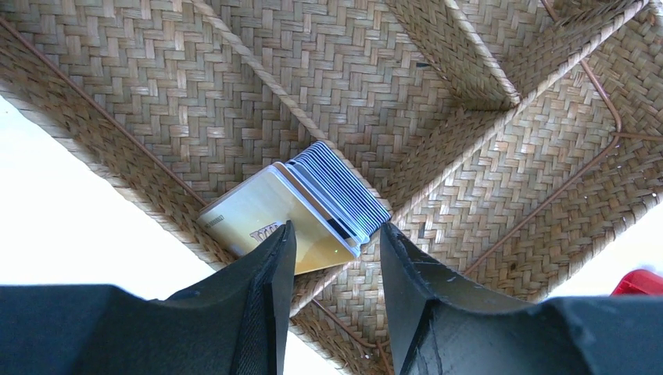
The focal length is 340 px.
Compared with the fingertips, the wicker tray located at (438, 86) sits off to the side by 0.066 metres to the right.
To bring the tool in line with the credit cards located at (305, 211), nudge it left.
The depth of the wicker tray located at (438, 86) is 0.219 metres.
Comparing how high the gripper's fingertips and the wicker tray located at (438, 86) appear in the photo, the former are lower.
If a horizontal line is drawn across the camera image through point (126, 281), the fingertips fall above it.
